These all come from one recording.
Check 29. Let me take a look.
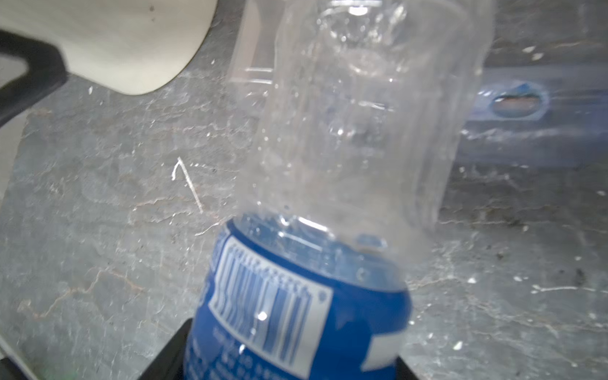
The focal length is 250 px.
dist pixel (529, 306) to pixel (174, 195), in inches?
approx. 13 in
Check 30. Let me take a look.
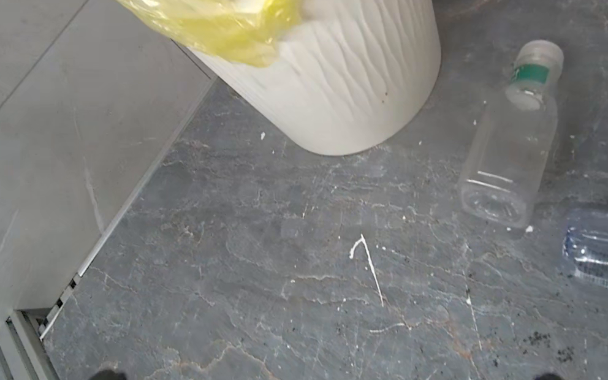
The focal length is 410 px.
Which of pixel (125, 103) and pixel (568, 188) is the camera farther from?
pixel (125, 103)
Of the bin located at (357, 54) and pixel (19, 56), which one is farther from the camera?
pixel (19, 56)
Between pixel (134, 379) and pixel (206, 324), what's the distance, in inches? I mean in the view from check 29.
approx. 12 in
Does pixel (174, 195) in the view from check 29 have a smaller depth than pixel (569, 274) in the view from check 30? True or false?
true
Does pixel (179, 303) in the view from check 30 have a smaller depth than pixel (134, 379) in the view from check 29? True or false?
false
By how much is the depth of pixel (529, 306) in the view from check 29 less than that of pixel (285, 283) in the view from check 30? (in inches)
10 in
